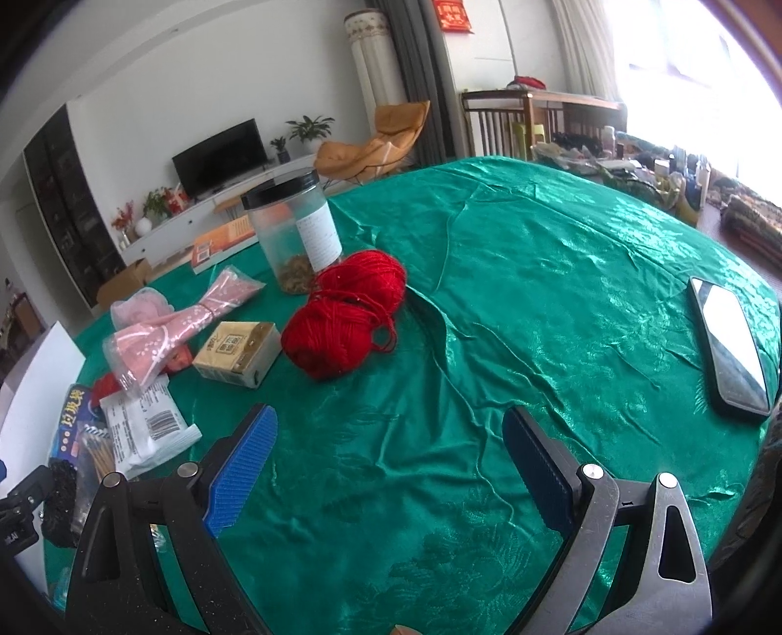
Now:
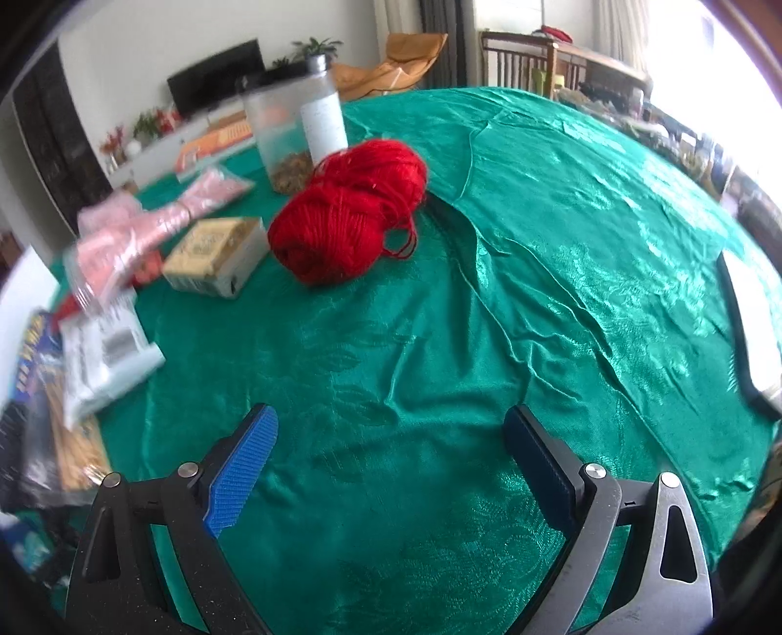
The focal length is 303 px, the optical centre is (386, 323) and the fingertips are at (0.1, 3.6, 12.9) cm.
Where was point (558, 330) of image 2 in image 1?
[514, 396]
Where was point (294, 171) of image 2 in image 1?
[298, 273]
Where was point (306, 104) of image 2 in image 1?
[302, 219]
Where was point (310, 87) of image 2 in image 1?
[304, 201]
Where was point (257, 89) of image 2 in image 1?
[259, 206]
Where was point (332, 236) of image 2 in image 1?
[329, 342]
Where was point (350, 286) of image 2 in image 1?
[349, 377]
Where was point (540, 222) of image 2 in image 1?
[505, 302]
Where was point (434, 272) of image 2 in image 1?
[413, 361]
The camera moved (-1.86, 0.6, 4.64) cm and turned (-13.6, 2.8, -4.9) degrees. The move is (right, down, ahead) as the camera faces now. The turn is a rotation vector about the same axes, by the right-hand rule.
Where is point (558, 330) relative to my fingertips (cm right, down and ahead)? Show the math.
Match in image 1: (514, 396)
Lens distortion: too large to triangulate
Depth by eye ≈ 13.5 cm
Right of the camera ≈ 8.7 cm
Down from the camera ≈ 0.3 cm
Offset = (right, down, depth) - fingertips = (8.7, 0.3, 13.5) - (0.1, 3.6, 12.9) = (8.6, -3.3, 0.6) cm
Would closing now pinch that exact spot? no
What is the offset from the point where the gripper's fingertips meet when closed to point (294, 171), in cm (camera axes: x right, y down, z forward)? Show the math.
Match in image 1: (298, 273)
Lens distortion: too large to triangulate
Depth by eye ≈ 23.4 cm
Right of the camera ≈ -8.1 cm
Down from the camera ≈ -13.4 cm
Offset = (right, down, depth) - fingertips = (-8.1, -13.4, 23.4) - (0.1, 3.6, 12.9) = (-8.2, -17.0, 10.5) cm
Would closing now pinch that exact spot? no
